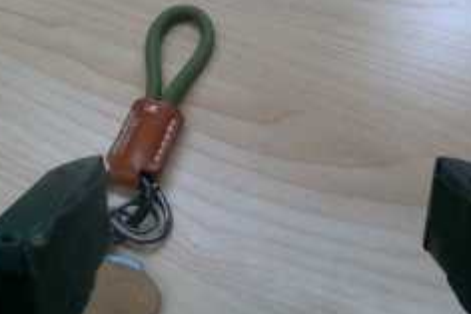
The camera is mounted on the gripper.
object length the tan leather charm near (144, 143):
39 mm.
